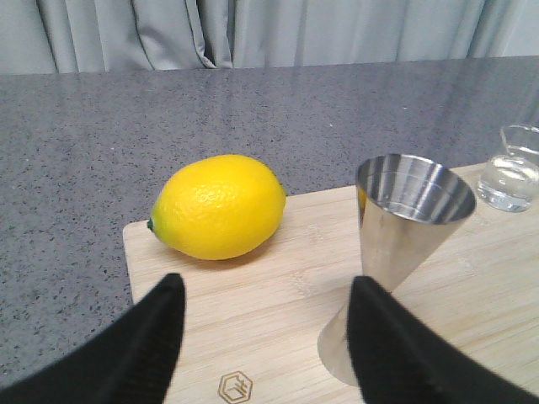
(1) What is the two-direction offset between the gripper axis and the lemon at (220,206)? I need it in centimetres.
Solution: left: 2.7 cm; down: 2.6 cm
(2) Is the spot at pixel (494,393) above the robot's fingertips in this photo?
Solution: no
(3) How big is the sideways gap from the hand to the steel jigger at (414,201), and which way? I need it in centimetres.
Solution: right: 6.5 cm
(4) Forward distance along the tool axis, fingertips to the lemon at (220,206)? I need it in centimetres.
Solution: approximately 12.7 cm
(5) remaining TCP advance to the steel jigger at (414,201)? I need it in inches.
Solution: approximately 2.8 in
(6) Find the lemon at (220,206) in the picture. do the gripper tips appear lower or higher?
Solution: lower
